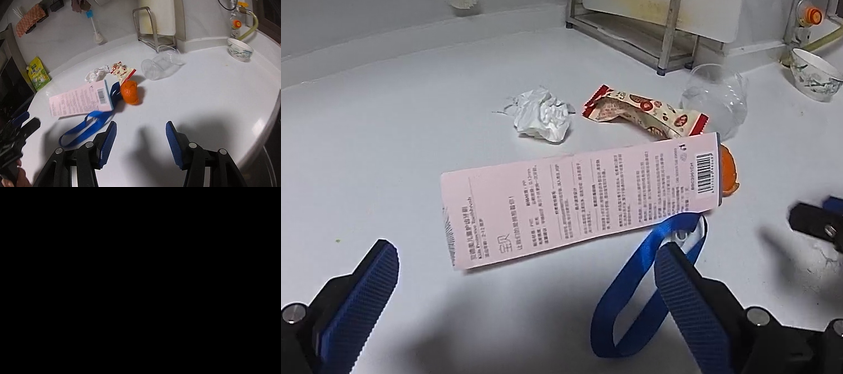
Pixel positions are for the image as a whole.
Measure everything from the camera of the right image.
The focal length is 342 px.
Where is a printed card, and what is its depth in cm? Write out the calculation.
Location: (579, 203)
Edges: (576, 154), (591, 239)
Size in pixels = sqrt((591 - 576)^2 + (239 - 154)^2) = 86 px
Physical size ≈ 5.4 cm
Distance = focal length * physical size / size in pixels = 342 * 5.4 / 86 = 21.5 cm
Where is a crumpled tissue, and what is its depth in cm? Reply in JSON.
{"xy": [540, 114], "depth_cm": 29.4}
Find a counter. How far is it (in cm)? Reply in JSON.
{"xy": [304, 223], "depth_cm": 21.2}
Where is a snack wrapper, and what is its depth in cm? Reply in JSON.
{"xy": [641, 111], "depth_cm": 29.6}
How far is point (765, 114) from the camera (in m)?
0.37
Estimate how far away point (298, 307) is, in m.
0.07
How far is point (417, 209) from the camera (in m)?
0.23
